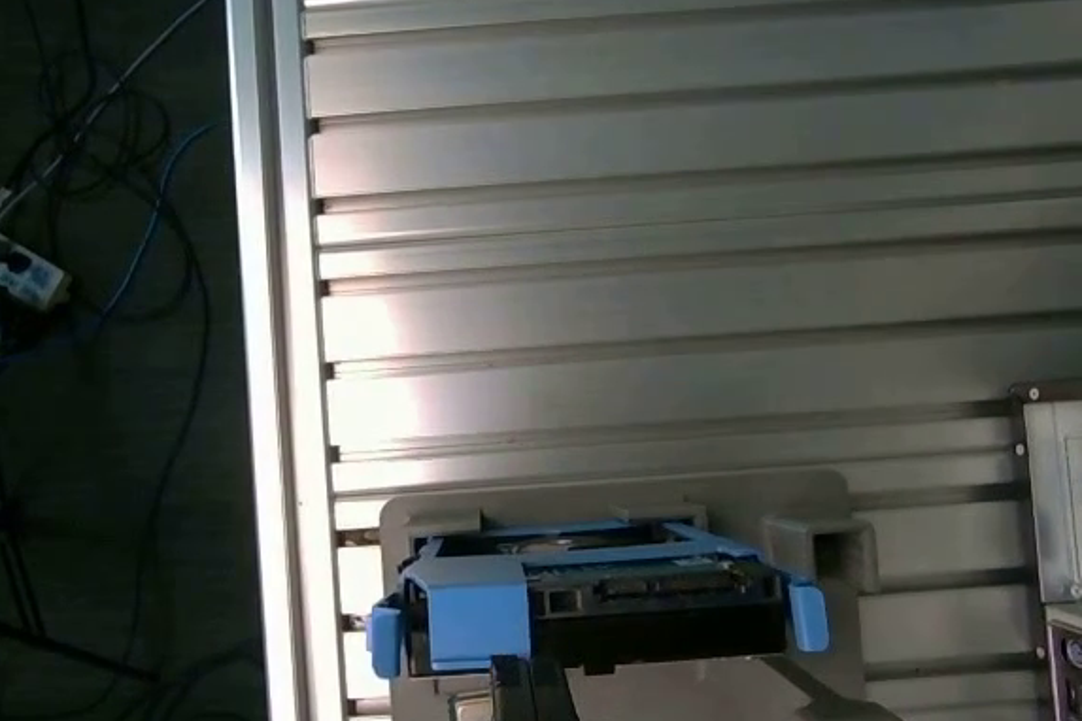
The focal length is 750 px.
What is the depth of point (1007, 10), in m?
0.359
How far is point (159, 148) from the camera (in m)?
1.206
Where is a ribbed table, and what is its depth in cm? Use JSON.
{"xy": [627, 227], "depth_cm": 35.8}
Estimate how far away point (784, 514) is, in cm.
34.5
